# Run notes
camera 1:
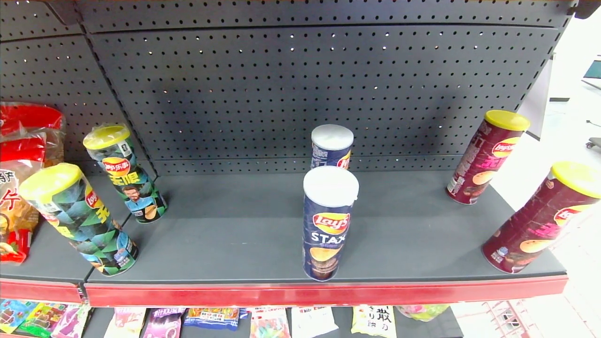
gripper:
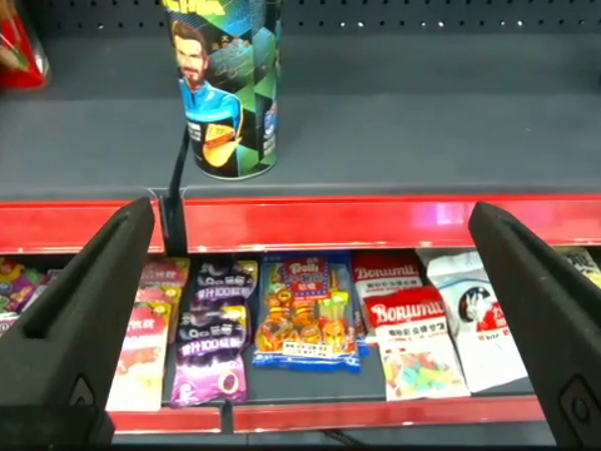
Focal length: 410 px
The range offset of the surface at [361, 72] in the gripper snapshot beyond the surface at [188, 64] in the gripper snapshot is 191 mm.
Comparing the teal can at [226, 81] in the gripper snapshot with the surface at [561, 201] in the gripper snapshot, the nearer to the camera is the teal can at [226, 81] in the gripper snapshot.
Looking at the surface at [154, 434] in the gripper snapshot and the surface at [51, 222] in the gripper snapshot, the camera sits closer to the surface at [51, 222] in the gripper snapshot.
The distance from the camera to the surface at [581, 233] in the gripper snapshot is 324 mm.
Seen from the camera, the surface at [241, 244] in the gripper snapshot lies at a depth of 306 mm.
